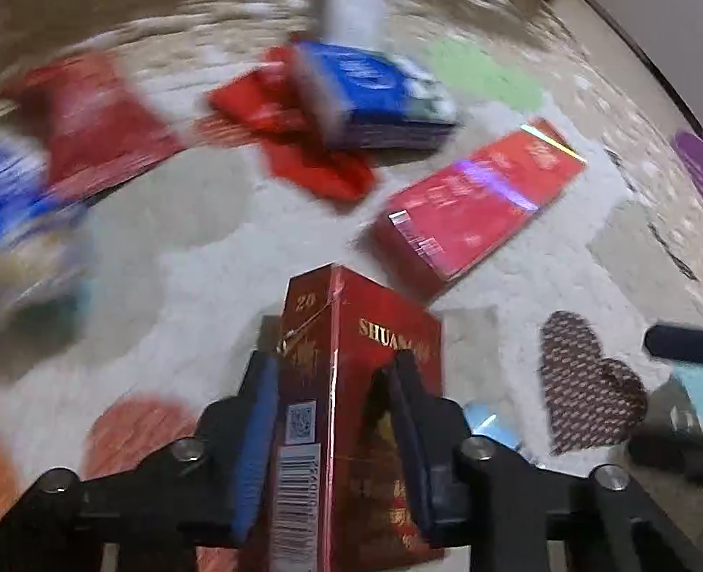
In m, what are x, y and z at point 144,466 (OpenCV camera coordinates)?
(-0.039, 0.035, 0.074)

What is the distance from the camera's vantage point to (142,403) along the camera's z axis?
135 mm

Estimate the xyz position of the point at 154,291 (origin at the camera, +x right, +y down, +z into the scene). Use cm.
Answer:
(-7.2, 0.3, 15.2)

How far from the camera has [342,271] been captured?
133 millimetres

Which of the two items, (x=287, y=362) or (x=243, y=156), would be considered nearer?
(x=287, y=362)

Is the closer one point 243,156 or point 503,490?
point 503,490

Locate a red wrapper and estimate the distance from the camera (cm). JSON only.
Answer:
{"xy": [307, 150], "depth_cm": 19.1}

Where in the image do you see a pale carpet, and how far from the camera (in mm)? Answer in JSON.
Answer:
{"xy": [206, 230], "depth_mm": 168}

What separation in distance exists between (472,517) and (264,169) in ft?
0.525

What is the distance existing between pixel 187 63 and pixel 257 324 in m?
0.148

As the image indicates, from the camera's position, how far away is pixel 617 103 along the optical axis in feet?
1.069

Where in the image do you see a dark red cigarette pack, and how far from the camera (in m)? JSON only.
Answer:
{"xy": [358, 332], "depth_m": 0.129}

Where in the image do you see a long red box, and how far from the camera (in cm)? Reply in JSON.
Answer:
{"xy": [475, 201], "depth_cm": 18.6}

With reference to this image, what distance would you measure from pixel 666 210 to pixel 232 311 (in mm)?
329

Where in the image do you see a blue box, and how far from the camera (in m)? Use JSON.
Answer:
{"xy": [373, 99], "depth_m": 0.178}

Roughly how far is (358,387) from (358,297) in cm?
2.8

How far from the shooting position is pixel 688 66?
142.1 cm

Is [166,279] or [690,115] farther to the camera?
[690,115]

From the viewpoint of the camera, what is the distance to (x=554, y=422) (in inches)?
7.19

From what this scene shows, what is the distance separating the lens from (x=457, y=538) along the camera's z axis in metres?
0.069

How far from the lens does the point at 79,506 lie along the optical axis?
6.3cm

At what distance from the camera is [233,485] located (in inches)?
2.85

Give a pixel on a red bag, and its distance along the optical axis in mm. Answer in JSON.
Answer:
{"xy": [97, 121], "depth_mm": 150}
